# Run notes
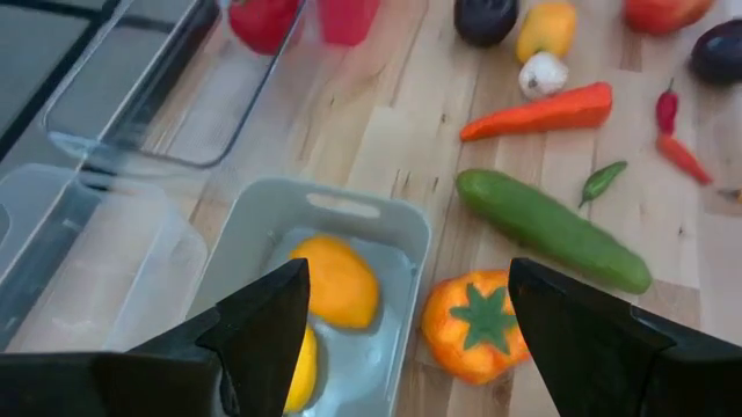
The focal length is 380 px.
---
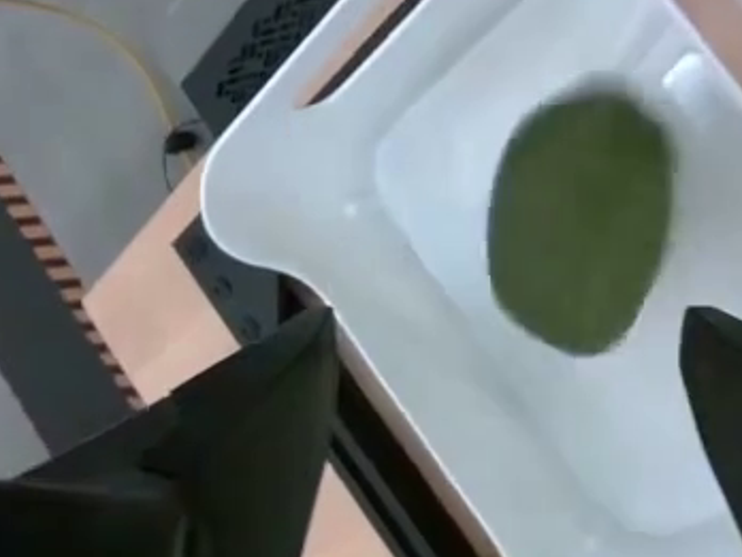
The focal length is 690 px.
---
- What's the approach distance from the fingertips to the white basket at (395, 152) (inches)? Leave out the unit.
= 6.3
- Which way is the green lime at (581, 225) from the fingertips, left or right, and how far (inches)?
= right: 1.4
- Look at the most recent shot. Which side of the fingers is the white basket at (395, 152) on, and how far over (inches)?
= left: 1.2
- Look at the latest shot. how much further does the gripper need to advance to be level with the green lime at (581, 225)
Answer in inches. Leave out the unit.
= 4.9
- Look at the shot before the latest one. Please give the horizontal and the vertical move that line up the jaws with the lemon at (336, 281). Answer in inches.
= left: 1.5 and down: 3.1
